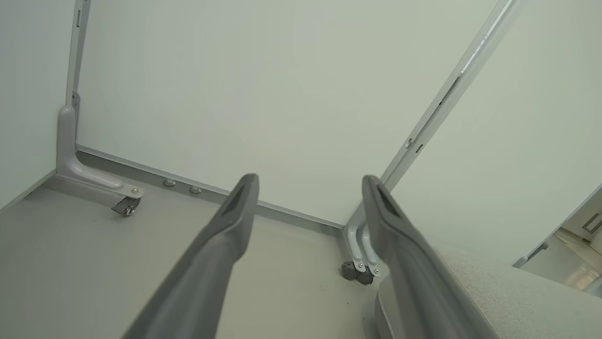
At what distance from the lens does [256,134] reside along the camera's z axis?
2.568ft

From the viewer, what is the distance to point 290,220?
100.5 centimetres

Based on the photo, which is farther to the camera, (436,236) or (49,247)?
(436,236)

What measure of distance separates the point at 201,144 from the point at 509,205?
125.2 cm

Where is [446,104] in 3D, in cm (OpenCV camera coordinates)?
(46.6, -21.0, 81.4)

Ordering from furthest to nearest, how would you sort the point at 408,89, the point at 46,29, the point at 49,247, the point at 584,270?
1. the point at 584,270
2. the point at 408,89
3. the point at 49,247
4. the point at 46,29

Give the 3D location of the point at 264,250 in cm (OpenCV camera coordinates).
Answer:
(-11.5, 25.8, 83.0)

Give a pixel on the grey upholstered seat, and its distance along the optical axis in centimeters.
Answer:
(524,314), 50.0 centimeters

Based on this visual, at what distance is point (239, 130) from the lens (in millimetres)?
771

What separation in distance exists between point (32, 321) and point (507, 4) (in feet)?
4.329

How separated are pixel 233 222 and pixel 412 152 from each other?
908mm

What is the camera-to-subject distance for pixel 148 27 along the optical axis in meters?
0.609

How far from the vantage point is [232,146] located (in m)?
0.792

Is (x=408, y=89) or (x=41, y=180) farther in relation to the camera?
(x=408, y=89)

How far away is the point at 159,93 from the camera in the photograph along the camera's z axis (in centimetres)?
68.8

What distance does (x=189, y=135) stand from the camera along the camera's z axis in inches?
29.81

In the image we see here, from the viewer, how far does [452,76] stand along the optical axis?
0.772 meters

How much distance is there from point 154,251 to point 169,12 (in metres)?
0.589
